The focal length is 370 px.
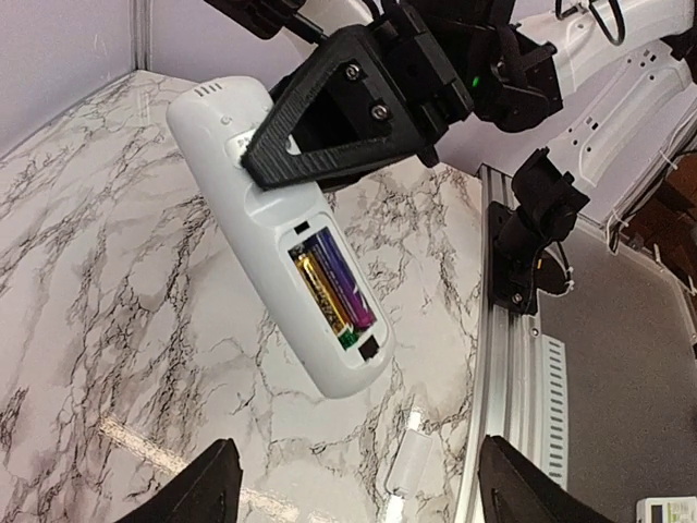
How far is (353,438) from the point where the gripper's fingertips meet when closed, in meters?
0.208

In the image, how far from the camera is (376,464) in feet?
0.894

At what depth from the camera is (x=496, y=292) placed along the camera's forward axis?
16.36 inches

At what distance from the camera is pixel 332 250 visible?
0.145 m

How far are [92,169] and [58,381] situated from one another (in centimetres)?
29.1

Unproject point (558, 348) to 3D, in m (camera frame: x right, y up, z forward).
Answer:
(0.249, -0.096, 0.398)

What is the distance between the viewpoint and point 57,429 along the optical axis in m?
0.212

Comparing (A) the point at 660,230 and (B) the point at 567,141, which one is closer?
(B) the point at 567,141

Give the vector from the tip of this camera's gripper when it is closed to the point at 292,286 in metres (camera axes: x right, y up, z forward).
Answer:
(-0.024, 0.047, 0.041)

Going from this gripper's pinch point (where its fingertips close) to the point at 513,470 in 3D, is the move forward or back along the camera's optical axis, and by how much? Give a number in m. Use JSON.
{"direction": "back", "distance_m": 0.023}

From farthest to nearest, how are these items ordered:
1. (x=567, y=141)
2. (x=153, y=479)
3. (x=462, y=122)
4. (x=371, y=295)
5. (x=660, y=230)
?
(x=660, y=230), (x=462, y=122), (x=567, y=141), (x=153, y=479), (x=371, y=295)

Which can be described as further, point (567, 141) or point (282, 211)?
point (567, 141)

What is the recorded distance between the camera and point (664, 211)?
4.959 ft

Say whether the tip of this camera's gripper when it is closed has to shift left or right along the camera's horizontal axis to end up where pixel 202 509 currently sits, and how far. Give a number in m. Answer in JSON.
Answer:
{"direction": "left", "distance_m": 0.036}

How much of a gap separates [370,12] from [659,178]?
62.0 cm

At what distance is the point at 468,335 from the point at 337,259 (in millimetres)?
277

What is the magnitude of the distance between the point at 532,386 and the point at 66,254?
522 millimetres

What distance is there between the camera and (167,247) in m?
0.351

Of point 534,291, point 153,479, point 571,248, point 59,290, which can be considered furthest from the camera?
point 571,248

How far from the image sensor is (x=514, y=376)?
0.358 m

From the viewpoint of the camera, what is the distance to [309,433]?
0.909 ft

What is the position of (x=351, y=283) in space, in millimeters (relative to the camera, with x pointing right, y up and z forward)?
(-2, -6, 148)

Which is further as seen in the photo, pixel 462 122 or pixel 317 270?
pixel 462 122

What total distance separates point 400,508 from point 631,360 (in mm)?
403

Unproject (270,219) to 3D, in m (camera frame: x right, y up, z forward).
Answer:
(-0.030, 0.018, 0.129)

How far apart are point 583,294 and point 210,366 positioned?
498 mm

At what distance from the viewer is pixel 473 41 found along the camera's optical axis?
19.2cm
